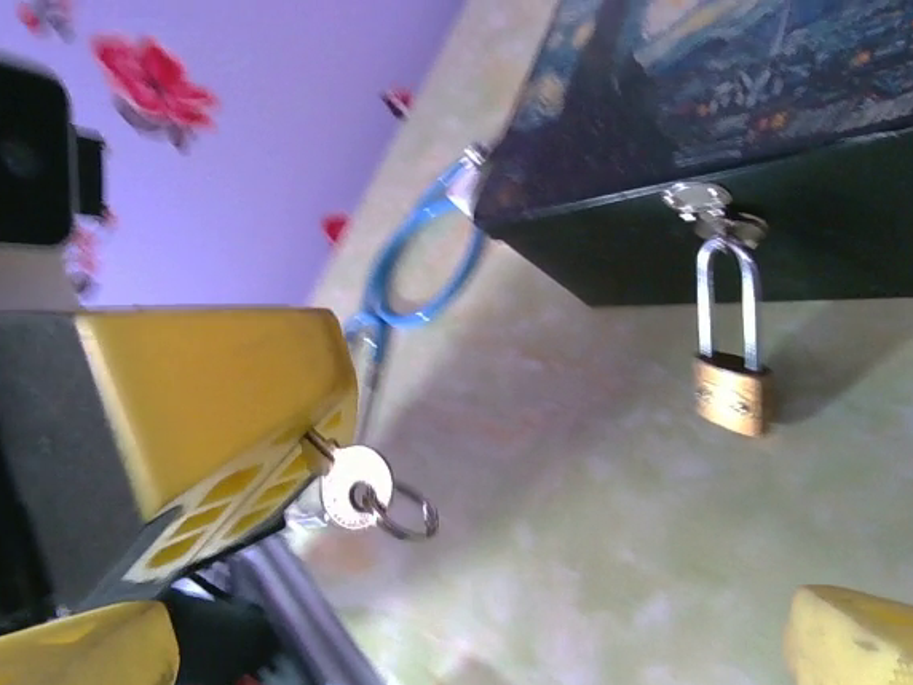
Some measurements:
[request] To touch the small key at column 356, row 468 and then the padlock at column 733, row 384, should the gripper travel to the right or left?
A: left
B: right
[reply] B
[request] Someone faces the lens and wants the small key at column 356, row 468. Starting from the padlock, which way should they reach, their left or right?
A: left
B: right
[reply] B
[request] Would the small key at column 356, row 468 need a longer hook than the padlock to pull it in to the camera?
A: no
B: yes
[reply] A
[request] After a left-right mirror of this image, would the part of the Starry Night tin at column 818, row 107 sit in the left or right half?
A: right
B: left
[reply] B
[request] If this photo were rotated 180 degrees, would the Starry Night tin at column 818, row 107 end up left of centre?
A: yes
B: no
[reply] A
